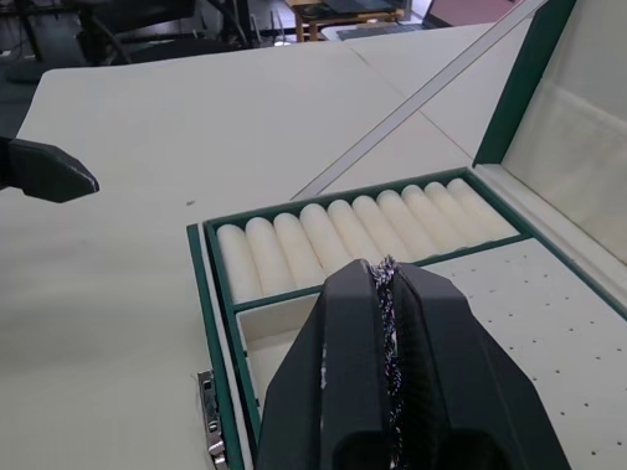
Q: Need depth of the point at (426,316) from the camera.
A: 71mm
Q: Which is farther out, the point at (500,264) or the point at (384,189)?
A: The point at (384,189)
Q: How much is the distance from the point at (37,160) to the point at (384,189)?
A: 173mm
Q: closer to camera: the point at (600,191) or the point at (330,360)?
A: The point at (330,360)
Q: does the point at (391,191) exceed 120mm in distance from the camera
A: Yes
